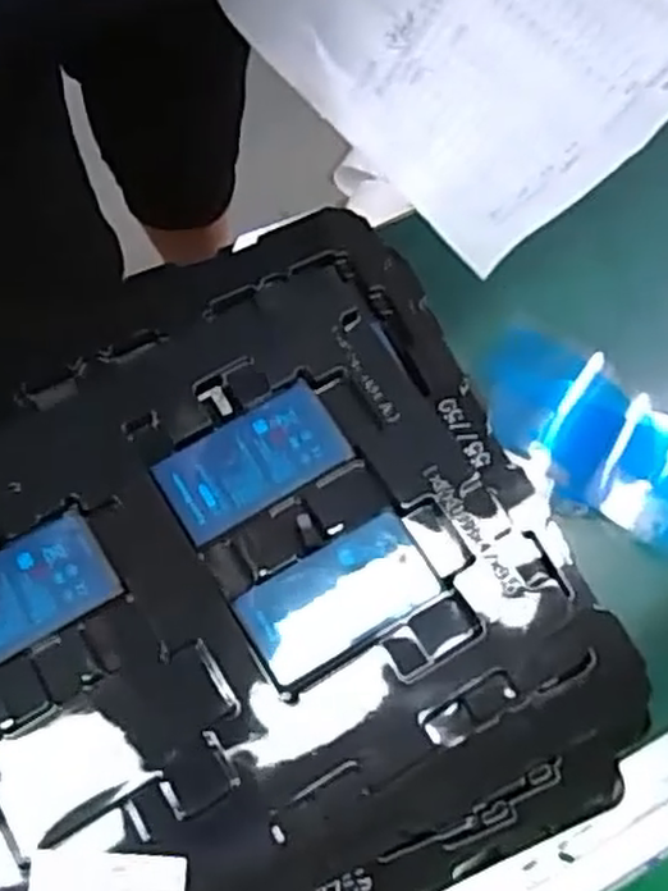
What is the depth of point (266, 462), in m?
0.420
